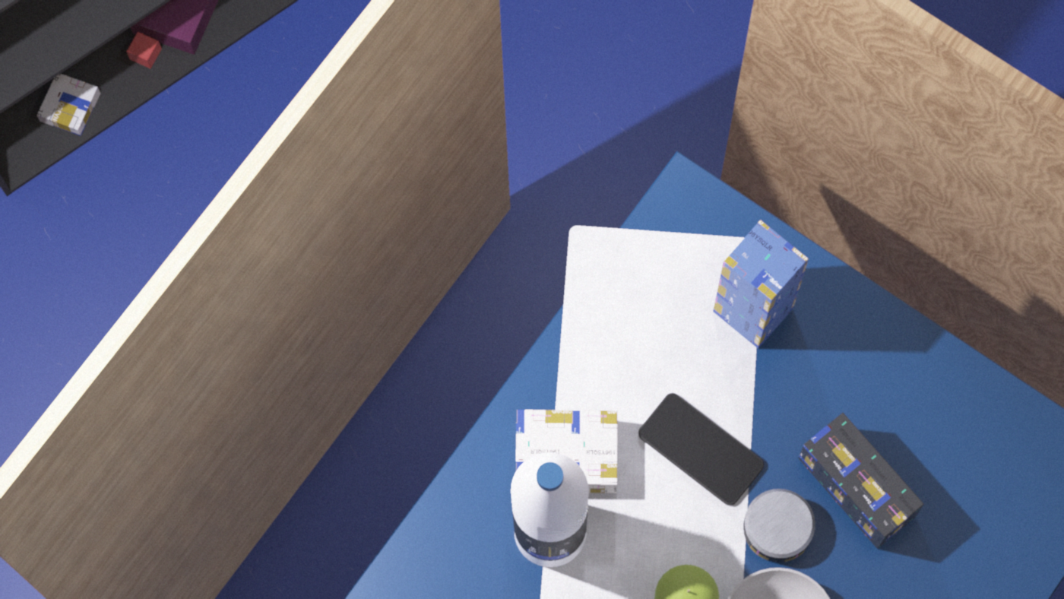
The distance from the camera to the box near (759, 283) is 2.99 metres.
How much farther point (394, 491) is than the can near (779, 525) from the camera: 0.81 metres.
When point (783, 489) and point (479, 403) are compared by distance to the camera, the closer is point (783, 489).
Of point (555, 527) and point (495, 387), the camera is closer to point (555, 527).
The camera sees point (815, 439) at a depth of 3.07 metres.
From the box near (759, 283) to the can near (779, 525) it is 0.31 metres.
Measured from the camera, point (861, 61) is 3.11 metres away.
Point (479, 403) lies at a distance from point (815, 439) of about 0.96 metres.
